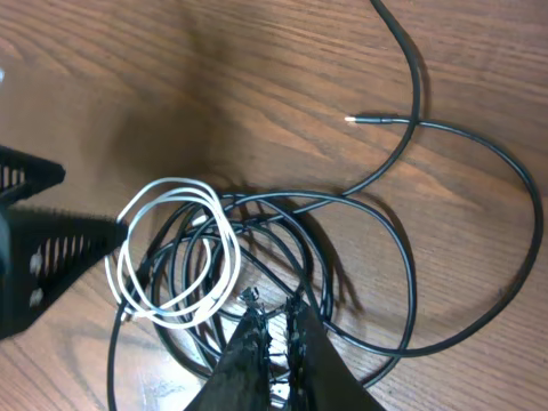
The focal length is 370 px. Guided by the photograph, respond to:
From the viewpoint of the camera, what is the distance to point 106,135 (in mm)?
331

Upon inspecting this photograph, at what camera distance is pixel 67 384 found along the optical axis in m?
0.31

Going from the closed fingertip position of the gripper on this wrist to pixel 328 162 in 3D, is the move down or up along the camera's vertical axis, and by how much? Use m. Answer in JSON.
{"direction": "up", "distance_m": 0.065}

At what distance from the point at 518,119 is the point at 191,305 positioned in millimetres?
261

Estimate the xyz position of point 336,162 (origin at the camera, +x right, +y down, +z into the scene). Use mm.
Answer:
(45, -31, 268)

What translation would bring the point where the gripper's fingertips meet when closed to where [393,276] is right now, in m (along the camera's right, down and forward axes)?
(0.081, 0.013, 0.152)

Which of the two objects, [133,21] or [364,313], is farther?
[133,21]

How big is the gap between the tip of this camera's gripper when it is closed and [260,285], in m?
0.18

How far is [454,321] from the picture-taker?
233mm

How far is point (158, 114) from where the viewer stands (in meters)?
0.32

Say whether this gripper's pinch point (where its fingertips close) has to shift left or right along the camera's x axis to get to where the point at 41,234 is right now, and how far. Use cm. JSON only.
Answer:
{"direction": "left", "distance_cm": 10.6}

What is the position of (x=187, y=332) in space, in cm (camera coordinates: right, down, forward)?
(-6.6, 9.8, 28.3)

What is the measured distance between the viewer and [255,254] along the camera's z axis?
0.28m

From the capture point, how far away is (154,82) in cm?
32.5

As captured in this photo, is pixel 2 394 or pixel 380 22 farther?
pixel 2 394

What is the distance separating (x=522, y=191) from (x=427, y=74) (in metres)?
0.10

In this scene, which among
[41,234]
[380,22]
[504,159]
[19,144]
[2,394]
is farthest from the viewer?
[19,144]

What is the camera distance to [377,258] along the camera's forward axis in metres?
0.25

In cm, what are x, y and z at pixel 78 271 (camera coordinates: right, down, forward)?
(-11.0, 3.7, 20.4)

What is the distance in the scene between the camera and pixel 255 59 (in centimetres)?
29.9

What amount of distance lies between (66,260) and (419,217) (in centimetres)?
21.5

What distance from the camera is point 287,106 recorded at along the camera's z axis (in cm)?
28.5

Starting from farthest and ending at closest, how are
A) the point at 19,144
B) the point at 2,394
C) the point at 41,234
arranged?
1. the point at 19,144
2. the point at 2,394
3. the point at 41,234

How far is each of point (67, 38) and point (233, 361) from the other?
0.41 meters

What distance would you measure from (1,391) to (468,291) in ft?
1.30

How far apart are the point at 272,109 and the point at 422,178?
123mm
